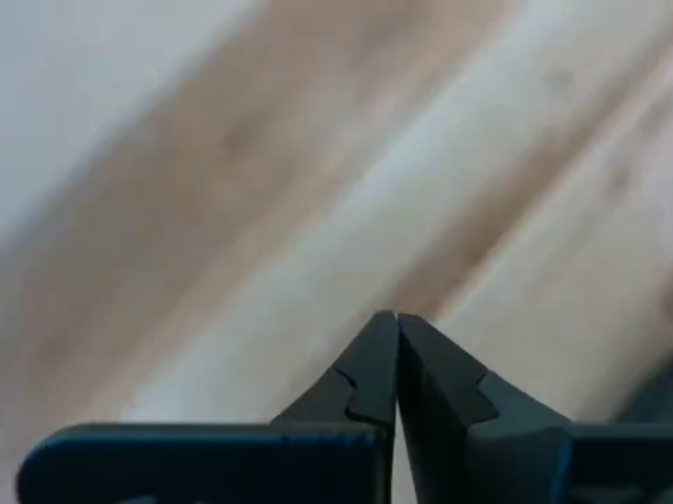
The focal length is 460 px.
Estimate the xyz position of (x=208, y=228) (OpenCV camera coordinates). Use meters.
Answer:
(-0.029, -0.005, 0.105)

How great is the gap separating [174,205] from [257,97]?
0.100 feet

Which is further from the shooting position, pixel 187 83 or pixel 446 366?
pixel 187 83

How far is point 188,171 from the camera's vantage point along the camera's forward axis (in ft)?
0.34

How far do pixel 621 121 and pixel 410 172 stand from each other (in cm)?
6.9

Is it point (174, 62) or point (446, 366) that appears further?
point (174, 62)

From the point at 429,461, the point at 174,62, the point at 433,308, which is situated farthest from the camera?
the point at 433,308

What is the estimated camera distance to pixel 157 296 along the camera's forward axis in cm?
10.4

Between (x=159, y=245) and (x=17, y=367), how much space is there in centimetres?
3.9

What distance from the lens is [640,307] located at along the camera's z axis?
13.8 centimetres

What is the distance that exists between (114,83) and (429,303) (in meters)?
0.09

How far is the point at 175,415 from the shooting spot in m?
0.11

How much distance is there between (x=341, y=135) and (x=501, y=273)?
5.8 cm

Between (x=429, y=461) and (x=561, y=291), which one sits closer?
(x=429, y=461)

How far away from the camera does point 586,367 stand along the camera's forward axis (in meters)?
0.14

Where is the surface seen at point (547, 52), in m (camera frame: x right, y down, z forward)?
(0.057, -0.054, 0.120)

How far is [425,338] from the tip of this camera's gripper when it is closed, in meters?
0.02

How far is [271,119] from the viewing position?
0.10m

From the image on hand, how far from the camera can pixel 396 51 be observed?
0.361ft

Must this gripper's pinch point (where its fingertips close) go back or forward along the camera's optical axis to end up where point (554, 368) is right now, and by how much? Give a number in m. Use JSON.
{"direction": "forward", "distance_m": 0.024}

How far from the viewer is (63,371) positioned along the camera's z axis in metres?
0.10

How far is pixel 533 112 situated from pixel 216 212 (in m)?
0.09

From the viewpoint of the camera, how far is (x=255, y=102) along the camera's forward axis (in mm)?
104

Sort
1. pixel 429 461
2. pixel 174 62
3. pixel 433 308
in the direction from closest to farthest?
1. pixel 429 461
2. pixel 174 62
3. pixel 433 308

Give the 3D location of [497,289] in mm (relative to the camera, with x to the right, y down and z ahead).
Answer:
(45, 10, 125)

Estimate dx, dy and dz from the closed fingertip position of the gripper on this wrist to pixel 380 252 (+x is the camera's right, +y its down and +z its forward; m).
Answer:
(-0.005, -0.020, 0.007)

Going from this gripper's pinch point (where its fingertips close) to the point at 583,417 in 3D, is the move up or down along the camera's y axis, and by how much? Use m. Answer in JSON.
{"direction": "down", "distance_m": 0.033}
